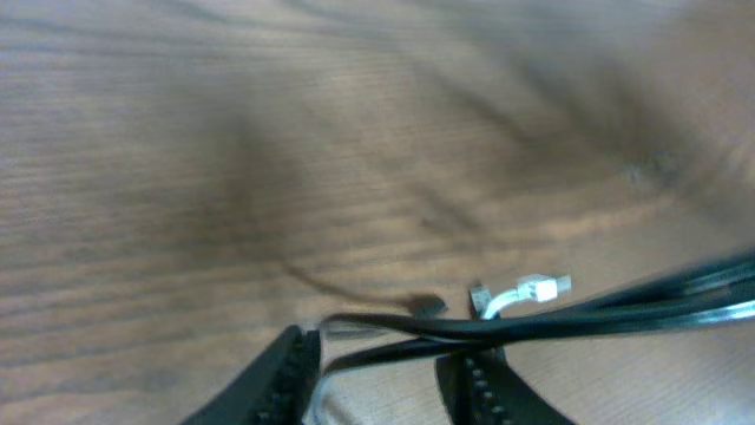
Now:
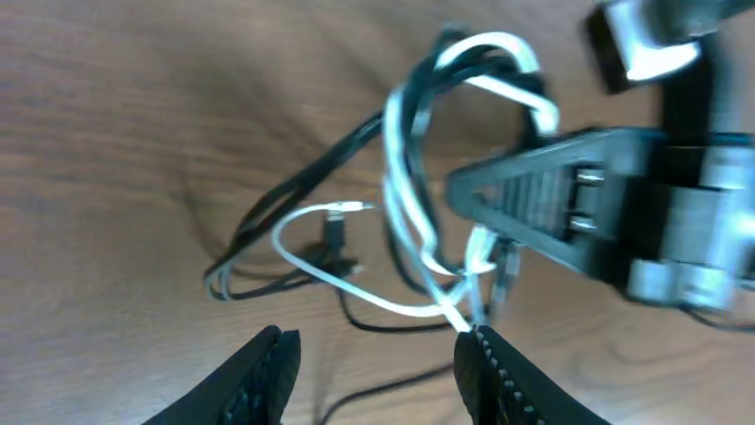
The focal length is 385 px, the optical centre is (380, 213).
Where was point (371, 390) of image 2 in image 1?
out of view
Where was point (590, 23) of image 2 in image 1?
moved
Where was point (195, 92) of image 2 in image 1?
[297, 189]
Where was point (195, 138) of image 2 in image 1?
[309, 246]
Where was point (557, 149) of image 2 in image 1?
moved
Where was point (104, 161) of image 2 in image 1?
[219, 304]
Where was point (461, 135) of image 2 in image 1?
[594, 154]
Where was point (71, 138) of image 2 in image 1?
[179, 286]
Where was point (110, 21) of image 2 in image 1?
[191, 131]
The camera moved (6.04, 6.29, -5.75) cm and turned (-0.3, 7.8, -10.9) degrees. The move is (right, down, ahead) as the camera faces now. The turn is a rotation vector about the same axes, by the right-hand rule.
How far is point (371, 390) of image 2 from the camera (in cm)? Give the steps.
In image 1: out of view, so can't triangulate
Depth ~ 30.2 cm
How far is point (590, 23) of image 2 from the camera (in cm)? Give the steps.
In image 1: it moved, so can't triangulate
Depth ~ 18.7 cm
